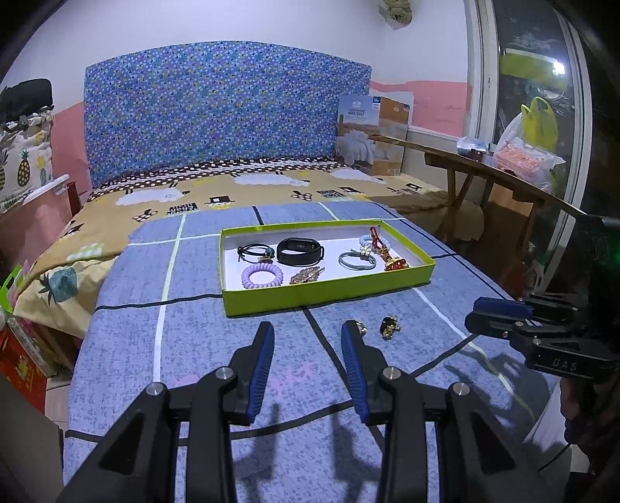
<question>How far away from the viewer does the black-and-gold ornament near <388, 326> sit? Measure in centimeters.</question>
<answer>The depth is 22.8 cm.</answer>
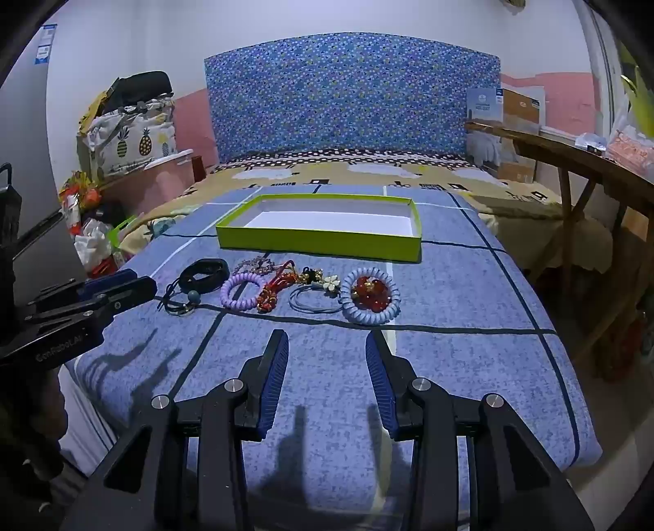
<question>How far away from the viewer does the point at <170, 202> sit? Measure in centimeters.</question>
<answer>The depth is 83.0 cm.</answer>
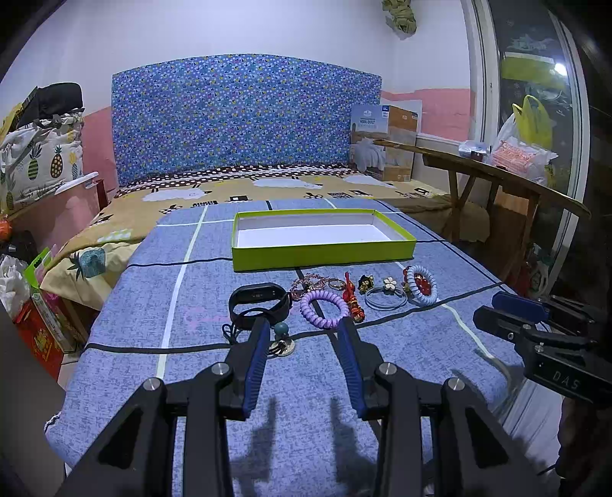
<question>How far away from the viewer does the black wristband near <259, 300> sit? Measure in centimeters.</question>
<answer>The depth is 25.5 cm.</answer>
